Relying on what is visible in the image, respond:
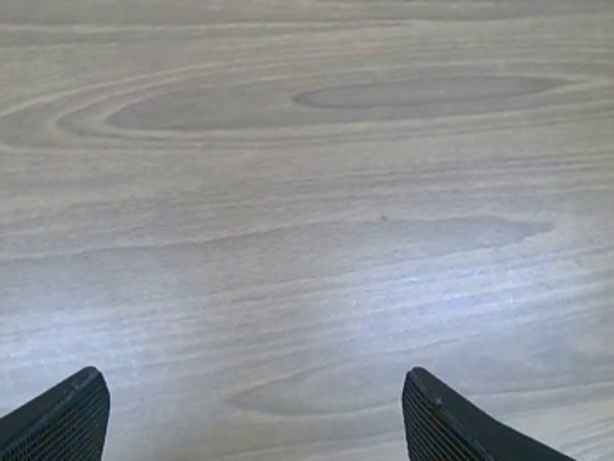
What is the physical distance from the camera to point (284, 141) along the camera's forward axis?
0.350m

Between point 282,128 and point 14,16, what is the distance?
14.5 cm

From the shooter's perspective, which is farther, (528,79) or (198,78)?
(528,79)

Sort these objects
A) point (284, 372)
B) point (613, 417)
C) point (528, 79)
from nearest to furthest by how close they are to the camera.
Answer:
1. point (284, 372)
2. point (613, 417)
3. point (528, 79)

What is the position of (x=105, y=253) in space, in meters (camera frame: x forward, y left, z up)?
(0.320, 0.097, -0.011)

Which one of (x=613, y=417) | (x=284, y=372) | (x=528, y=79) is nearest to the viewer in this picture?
(x=284, y=372)

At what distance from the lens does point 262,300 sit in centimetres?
32.8

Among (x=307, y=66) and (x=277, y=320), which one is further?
(x=307, y=66)

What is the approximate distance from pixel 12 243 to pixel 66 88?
0.082m

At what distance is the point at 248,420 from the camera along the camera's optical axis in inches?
12.29

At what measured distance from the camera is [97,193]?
0.326 m

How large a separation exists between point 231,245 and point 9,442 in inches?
9.37

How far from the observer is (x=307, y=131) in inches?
13.92

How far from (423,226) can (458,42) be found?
10.7cm

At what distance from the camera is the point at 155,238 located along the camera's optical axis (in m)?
0.326

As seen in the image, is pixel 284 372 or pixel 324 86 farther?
pixel 324 86

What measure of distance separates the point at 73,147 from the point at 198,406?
140 mm

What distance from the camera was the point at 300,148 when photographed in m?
0.351

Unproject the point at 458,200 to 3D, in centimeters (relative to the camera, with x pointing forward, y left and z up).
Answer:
(36.0, -7.9, 1.5)

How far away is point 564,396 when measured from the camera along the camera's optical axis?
344 mm

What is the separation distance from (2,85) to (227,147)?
0.374 feet

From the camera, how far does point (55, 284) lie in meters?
0.312

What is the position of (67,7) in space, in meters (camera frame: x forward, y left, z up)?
(0.347, 0.121, 0.112)
